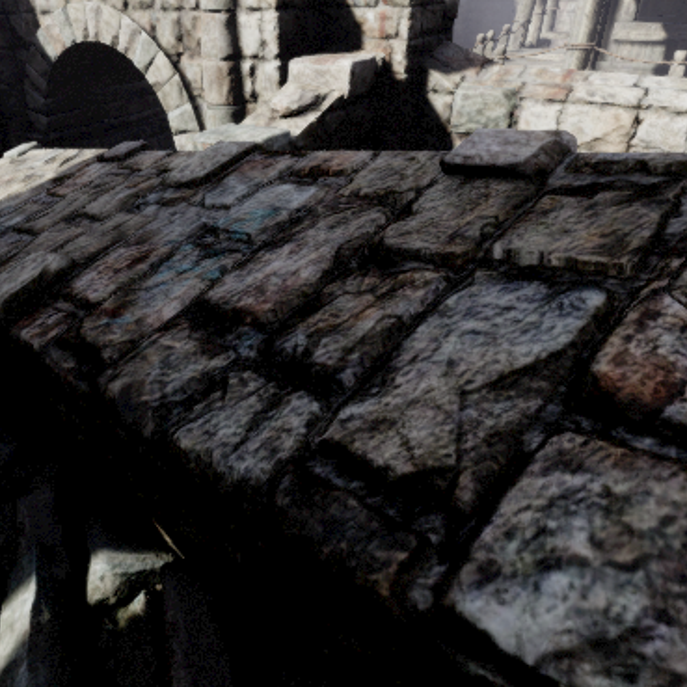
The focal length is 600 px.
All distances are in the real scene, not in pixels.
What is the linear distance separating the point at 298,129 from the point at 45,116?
5.27 m

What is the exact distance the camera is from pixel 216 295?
161cm

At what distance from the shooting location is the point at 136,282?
5.97 feet

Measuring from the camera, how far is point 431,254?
4.79 feet

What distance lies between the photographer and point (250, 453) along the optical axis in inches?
43.8

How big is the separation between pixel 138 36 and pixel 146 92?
3.33m

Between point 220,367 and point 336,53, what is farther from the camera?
point 336,53

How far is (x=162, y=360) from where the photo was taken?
1.43 meters

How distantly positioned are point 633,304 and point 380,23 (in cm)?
625

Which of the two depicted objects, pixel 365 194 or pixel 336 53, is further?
pixel 336 53

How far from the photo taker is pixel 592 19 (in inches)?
410

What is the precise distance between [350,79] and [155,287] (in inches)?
195

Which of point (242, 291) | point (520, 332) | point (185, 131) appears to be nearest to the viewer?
point (520, 332)

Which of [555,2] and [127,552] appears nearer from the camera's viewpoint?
[127,552]

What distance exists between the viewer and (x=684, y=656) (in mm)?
716

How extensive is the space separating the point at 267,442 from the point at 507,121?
20.4 ft

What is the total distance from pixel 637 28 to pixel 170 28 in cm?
975

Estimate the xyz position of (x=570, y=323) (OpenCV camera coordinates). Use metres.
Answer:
(0.41, -0.04, 1.15)

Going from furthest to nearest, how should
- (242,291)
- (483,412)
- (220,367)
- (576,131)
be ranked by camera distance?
1. (576,131)
2. (242,291)
3. (220,367)
4. (483,412)

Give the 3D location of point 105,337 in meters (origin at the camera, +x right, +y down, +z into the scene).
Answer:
(-0.67, -0.02, 1.60)

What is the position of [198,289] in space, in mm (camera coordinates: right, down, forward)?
(-420, -157, 1662)

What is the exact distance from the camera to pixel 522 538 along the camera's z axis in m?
0.86

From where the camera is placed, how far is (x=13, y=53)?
828 cm
